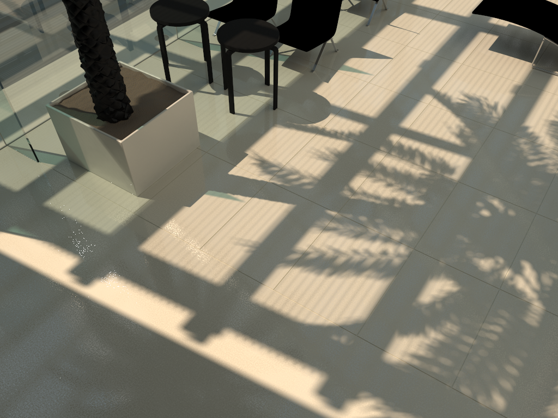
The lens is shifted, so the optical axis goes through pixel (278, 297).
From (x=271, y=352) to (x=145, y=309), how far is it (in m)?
1.13

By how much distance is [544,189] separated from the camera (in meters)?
4.96

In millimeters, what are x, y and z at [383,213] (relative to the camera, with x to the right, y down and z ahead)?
(1038, -829, 4703)

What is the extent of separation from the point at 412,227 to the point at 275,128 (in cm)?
203

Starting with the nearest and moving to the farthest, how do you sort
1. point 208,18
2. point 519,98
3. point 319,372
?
point 319,372
point 519,98
point 208,18

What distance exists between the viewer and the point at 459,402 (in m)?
3.57

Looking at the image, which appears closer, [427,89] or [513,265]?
[513,265]

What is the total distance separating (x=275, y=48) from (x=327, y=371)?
11.7 feet

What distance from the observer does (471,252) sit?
4429 millimetres

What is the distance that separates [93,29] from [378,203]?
9.62 feet

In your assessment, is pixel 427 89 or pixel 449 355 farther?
pixel 427 89

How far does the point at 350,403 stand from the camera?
3.54 meters

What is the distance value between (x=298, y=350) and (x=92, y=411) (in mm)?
1607

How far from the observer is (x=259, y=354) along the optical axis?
377cm

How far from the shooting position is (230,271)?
4242 mm

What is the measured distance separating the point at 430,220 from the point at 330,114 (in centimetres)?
193

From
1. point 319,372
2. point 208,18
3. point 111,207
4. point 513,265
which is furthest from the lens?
point 208,18

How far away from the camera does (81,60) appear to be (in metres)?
4.03

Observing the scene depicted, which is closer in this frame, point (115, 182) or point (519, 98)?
point (115, 182)

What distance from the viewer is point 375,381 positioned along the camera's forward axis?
144 inches

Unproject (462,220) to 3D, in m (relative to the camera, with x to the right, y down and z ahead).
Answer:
(1.81, -0.75, 4.67)

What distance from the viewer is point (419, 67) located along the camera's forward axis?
6.28m

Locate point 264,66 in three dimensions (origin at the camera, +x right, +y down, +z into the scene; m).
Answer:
(-0.19, -3.02, 6.22)
